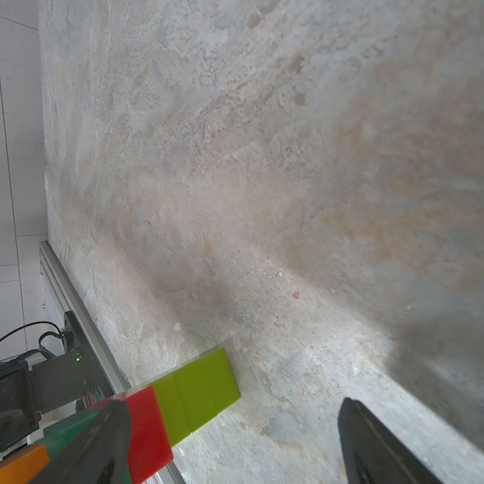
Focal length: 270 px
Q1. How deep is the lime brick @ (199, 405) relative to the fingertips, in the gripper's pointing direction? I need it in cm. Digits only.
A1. 4.1

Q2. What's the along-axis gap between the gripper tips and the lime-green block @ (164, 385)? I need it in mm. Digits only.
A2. 39

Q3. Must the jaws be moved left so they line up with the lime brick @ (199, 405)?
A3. yes

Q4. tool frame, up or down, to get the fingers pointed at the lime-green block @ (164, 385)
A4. down

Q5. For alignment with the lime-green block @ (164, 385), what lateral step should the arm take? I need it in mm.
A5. 37 left

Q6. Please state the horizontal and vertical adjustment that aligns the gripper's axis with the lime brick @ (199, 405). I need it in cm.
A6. 1.9 left and 5.4 down

